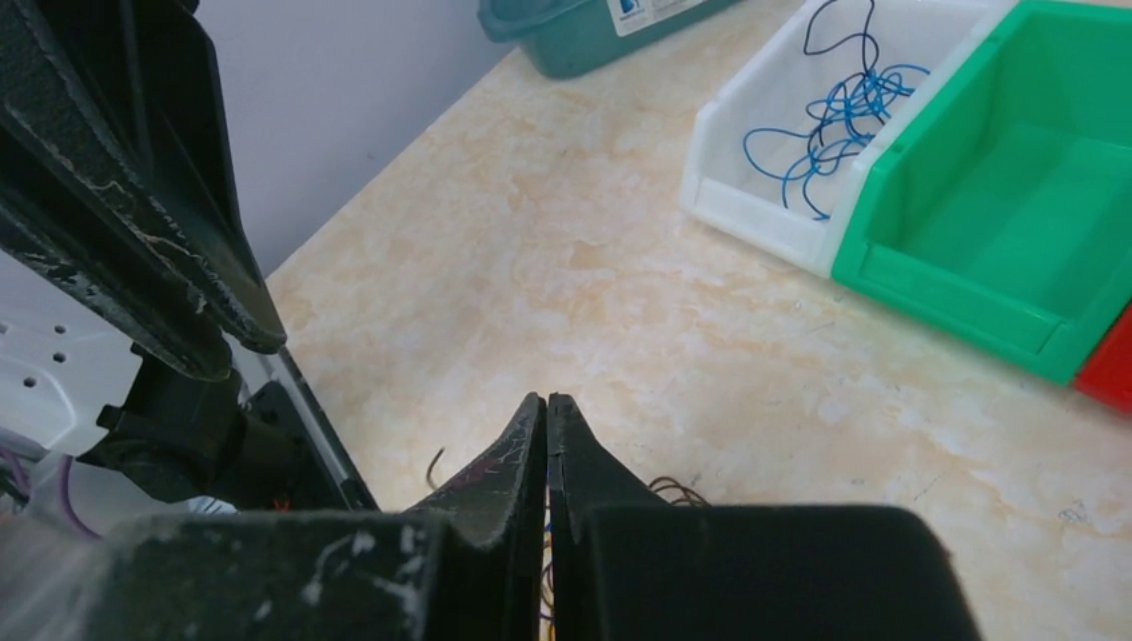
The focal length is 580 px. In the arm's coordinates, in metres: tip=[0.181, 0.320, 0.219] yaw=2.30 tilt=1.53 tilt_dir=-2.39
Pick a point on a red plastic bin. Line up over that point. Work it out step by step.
Red plastic bin: at (1101, 381)
Going straight down, the gripper lands at: (710, 587)
Error right in the picture ~ 0.188 m
Error up in the picture ~ 0.057 m
Picture right, in the arm's axes = (cos(yaw), sin(yaw)) = (cos(2.30), sin(2.30)) = (-0.666, 0.746)
Picture up, in the arm's axes = (-sin(yaw), cos(yaw)) = (-0.746, -0.666)
Move = error right * picture right + error up * picture up = 0.188 * (-0.666, 0.746) + 0.057 * (-0.746, -0.666) = (-0.168, 0.102) m
Goal = tip + move = (0.181, 0.320) + (-0.168, 0.102) = (0.013, 0.422) m
Distance to move = sqrt((-0.168)**2 + 0.102**2) = 0.197 m
Lined up before moving (within 0.02 m)? 0.197 >= 0.02, so no
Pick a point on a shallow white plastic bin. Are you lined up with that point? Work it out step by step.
Shallow white plastic bin: at (929, 32)
Going straight down, the gripper lands at: (710, 587)
Error right in the picture ~ 0.198 m
Error up in the picture ~ 0.287 m
Picture right, in the arm's axes = (cos(yaw), sin(yaw)) = (cos(2.30), sin(2.30)) = (-0.666, 0.746)
Picture up, in the arm's axes = (-sin(yaw), cos(yaw)) = (-0.746, -0.666)
Move = error right * picture right + error up * picture up = 0.198 * (-0.666, 0.746) + 0.287 * (-0.746, -0.666) = (-0.346, -0.043) m
Goal = tip + move = (0.181, 0.320) + (-0.346, -0.043) = (-0.165, 0.277) m
Distance to move = sqrt((-0.346)**2 + (-0.043)**2) = 0.349 m
Lined up (within 0.02 m)? 0.349 >= 0.02, so no
